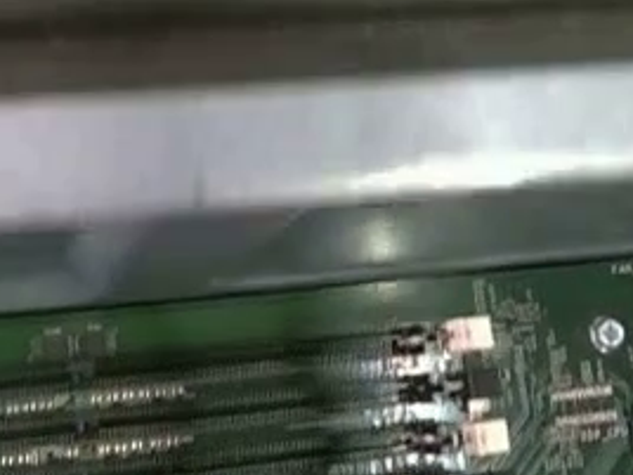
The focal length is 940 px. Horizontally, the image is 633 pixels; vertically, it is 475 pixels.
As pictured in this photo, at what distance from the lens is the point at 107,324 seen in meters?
0.19

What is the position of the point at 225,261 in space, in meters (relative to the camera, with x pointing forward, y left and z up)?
(0.160, 0.016, -0.004)

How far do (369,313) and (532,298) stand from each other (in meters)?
0.04

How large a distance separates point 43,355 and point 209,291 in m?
0.04

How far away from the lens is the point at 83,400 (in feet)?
0.61

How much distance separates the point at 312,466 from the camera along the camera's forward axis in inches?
7.81

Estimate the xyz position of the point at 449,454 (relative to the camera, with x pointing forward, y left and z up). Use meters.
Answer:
(0.198, -0.026, -0.044)

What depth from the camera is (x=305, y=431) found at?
0.653ft

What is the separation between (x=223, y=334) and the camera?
198 mm

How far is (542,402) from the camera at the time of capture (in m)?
0.22

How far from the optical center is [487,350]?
0.20 metres

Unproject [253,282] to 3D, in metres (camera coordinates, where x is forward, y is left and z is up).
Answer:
(0.195, 0.013, -0.009)

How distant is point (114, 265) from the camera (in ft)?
0.50

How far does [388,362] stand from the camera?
20.5 cm

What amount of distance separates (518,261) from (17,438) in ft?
0.37
